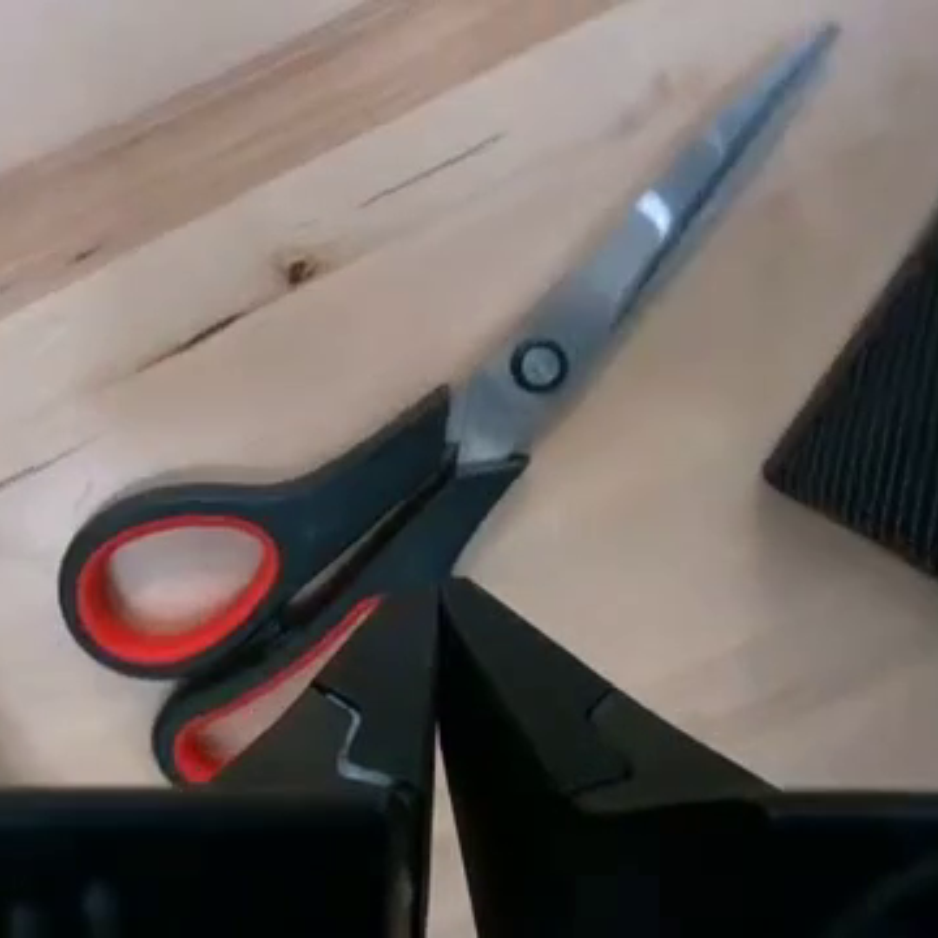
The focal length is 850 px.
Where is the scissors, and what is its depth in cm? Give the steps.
Location: (363, 525)
Edges: (123, 671), (800, 92)
Size in the image = sqrt((800 - 123)^2 + (671 - 92)^2) = 891 px
Actual size: about 17.3 cm
Distance = focal length * actual size / size in the image = 850 * 17.3 / 891 = 16.5 cm
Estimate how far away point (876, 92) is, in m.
0.156
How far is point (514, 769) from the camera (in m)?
0.070
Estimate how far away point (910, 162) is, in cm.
16.0
